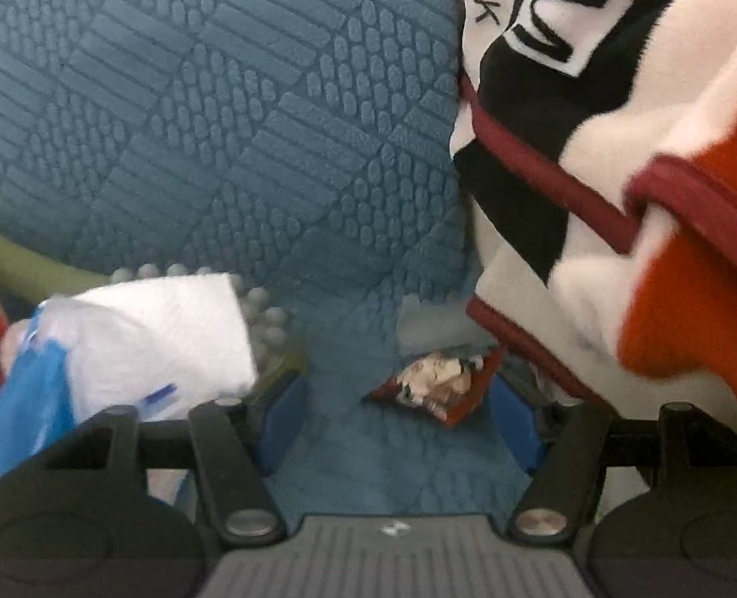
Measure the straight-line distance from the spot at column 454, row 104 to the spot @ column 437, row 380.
14.6 cm

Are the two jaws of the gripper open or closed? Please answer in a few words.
Open, with a gap between them

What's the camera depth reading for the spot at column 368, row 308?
29.7 cm

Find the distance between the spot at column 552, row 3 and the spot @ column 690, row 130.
10.1 cm

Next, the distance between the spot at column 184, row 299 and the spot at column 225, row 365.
3.6 cm

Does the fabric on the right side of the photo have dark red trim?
Yes, the fabric on the right has dark red trim along its edges.

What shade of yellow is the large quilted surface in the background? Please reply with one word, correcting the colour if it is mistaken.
Blue

